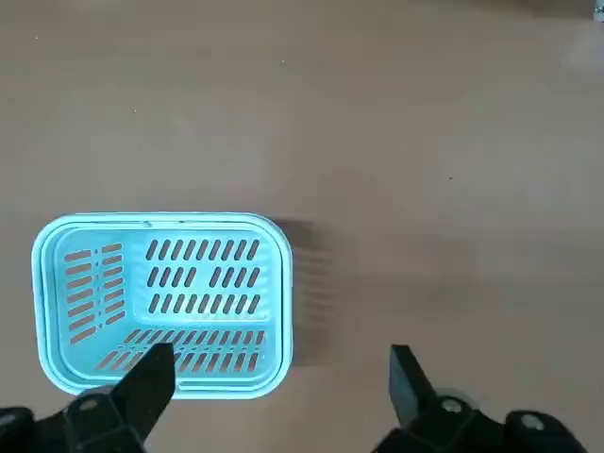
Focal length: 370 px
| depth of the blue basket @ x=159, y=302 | 63.6cm |
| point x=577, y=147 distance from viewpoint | 59.6cm |
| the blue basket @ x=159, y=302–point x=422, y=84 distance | 57.5cm |
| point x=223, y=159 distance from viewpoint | 61.2cm |
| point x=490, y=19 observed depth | 58.1cm |
